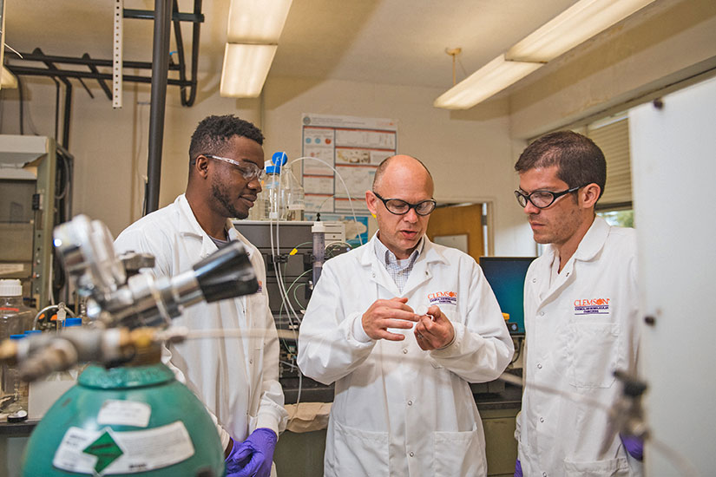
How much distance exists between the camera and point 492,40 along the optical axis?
390cm

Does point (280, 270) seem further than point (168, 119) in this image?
No

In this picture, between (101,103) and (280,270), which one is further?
(101,103)

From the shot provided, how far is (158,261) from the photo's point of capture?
4.40 ft

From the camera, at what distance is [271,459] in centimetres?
131

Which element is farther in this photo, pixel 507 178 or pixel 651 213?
pixel 507 178

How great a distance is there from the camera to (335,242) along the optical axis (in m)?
2.33

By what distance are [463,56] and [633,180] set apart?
402cm

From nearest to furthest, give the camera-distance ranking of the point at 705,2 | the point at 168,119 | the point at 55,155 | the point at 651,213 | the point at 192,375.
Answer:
the point at 651,213
the point at 192,375
the point at 705,2
the point at 55,155
the point at 168,119

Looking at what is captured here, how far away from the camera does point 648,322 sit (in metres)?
0.48

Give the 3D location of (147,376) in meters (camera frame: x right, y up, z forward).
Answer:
(-0.21, -0.14, 0.51)

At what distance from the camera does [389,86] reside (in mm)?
4875

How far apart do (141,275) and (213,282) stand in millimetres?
83

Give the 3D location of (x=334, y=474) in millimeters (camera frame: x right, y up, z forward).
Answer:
(-65, -656, 1435)

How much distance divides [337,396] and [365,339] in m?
0.32

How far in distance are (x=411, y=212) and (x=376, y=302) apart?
362 millimetres

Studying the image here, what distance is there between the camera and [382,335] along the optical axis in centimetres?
119

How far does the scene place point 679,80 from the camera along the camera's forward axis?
3.40m

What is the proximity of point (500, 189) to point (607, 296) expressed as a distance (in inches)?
153

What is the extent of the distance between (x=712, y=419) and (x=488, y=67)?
3295 millimetres

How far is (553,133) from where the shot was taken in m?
1.52

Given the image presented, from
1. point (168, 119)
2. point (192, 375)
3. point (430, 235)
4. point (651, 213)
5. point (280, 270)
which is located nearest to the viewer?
point (651, 213)

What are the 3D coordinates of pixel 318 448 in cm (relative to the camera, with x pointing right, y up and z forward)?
(-16, -83, 204)
